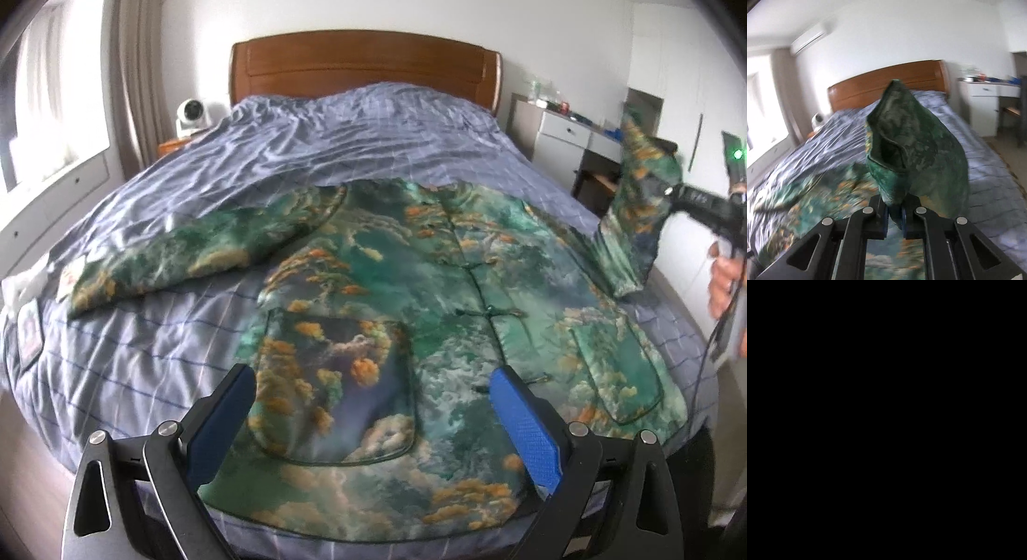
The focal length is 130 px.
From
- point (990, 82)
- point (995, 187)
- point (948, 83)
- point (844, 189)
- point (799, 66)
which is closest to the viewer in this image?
point (995, 187)

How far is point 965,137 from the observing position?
0.63 m

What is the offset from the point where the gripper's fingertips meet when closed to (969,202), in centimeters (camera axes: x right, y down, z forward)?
(22.0, 12.4, 15.8)

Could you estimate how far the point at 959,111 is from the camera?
1.82 meters

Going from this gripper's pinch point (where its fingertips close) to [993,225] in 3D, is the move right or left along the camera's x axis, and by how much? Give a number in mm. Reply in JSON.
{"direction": "right", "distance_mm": 252}

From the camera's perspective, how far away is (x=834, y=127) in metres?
1.51

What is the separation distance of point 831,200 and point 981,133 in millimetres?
1788

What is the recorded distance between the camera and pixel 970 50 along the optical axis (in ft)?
4.59

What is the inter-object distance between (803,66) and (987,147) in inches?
120.36

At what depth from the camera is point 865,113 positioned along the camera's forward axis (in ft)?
5.34

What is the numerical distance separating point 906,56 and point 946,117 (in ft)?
4.19

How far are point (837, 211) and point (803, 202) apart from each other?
181mm

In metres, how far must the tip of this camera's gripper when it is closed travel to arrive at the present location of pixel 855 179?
0.41

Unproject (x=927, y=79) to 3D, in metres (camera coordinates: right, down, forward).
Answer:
(0.539, -0.836, 1.638)

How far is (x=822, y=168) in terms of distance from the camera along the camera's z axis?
2.124ft

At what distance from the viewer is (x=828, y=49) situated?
180.6 cm

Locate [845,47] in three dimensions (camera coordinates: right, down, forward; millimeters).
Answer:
(-708, -1561, 1758)

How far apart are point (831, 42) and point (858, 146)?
2182 mm

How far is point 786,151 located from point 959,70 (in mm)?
3168

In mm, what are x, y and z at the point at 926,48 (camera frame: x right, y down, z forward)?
(555, -1357, 1565)

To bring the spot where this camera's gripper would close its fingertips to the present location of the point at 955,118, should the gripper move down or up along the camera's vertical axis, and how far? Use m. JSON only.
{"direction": "up", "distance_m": 0.218}

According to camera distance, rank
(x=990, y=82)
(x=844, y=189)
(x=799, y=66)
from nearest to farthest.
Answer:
1. (x=844, y=189)
2. (x=990, y=82)
3. (x=799, y=66)

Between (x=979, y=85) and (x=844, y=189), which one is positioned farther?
(x=979, y=85)

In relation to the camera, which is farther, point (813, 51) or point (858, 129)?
point (813, 51)

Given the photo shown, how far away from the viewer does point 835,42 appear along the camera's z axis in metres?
1.74

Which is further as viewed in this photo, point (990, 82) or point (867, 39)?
point (867, 39)

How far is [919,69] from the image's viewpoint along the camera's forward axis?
5.320 ft
